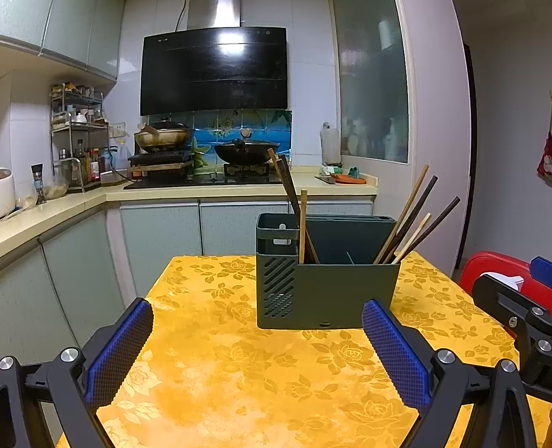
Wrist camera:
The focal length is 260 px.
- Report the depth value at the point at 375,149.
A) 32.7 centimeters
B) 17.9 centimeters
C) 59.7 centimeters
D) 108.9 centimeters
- D
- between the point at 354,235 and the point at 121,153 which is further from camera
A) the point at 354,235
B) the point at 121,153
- B
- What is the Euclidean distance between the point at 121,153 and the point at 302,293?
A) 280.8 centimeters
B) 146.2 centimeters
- B
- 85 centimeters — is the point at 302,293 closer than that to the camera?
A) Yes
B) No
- A
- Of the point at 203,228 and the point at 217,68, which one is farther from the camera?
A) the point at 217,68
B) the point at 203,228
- A
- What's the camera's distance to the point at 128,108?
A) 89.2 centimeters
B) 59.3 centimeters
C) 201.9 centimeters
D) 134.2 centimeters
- D
